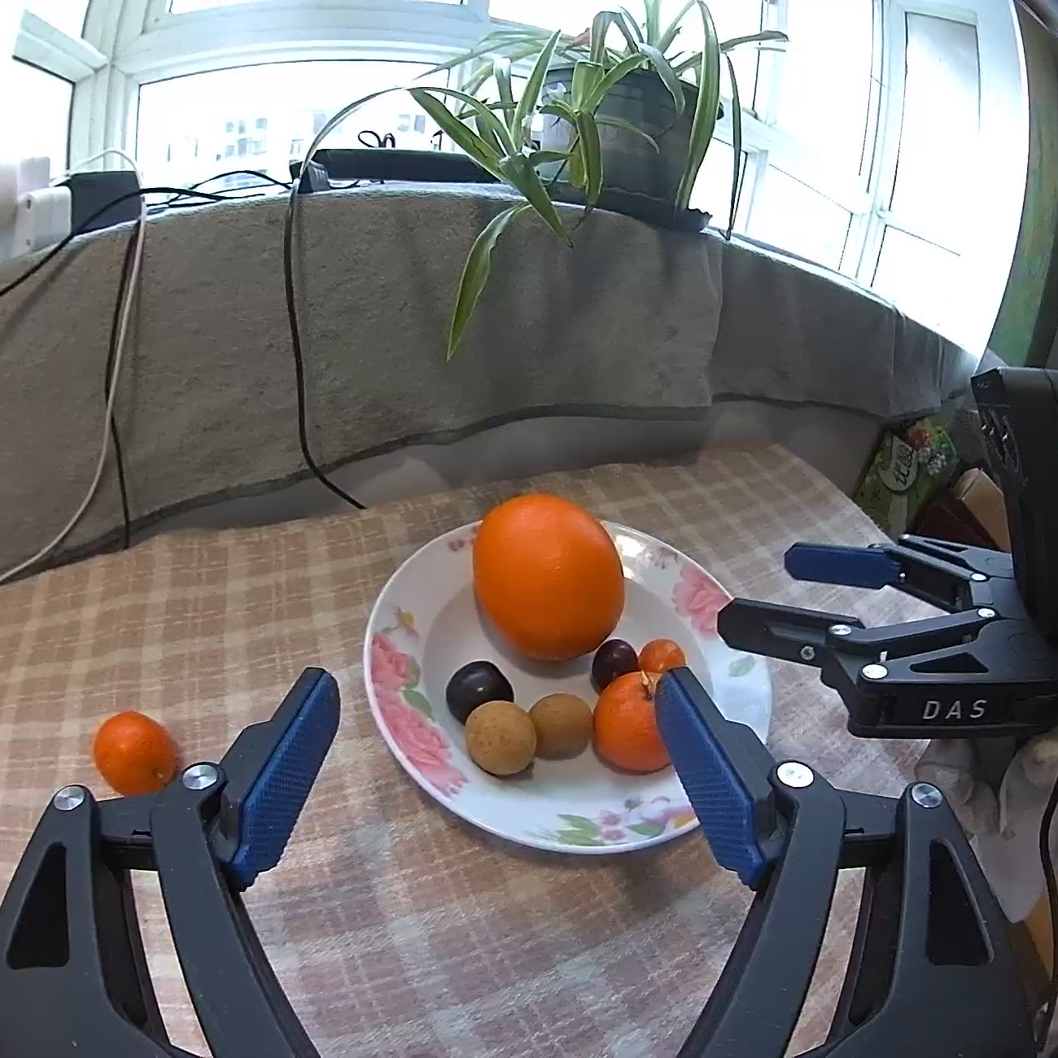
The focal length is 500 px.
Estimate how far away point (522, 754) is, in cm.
16.7
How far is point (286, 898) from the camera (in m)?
0.137
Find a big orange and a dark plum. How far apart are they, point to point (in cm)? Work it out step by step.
Big orange: at (548, 576), depth ≈ 20.0 cm
Dark plum: at (478, 688), depth ≈ 19.4 cm
Gap across the image ≈ 5.3 cm
Depth gap = 20.0 - 19.4 = 0.6 cm
Total distance = √(gap across the image² + depth gap²) = √(5.3² + 0.6²) = 5.3 cm
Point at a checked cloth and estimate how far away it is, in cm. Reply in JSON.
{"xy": [181, 587], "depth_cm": 24.1}
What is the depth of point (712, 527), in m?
0.338
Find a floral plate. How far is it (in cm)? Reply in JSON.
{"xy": [738, 675], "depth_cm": 20.6}
